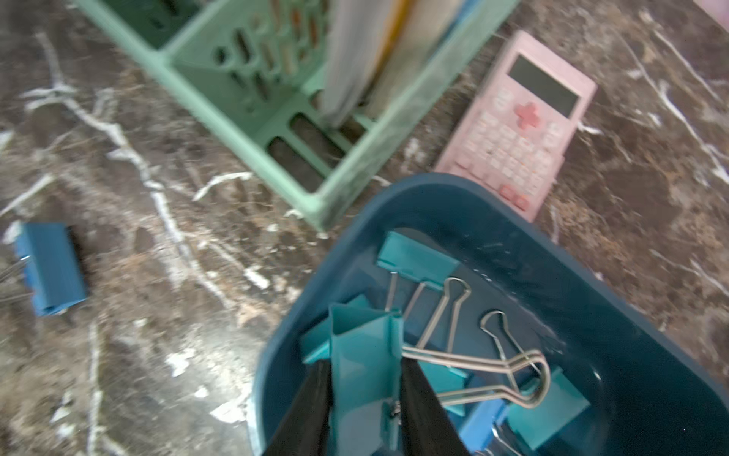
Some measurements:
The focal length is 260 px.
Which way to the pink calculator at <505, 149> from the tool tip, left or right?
right
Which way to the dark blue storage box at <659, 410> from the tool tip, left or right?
right
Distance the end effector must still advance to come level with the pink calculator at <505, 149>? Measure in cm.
13.3
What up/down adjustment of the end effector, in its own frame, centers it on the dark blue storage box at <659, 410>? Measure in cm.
8.5 down
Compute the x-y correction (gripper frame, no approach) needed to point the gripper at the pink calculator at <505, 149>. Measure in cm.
10.5 right; 5.2 up
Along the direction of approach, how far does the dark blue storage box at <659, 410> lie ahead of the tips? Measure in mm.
38
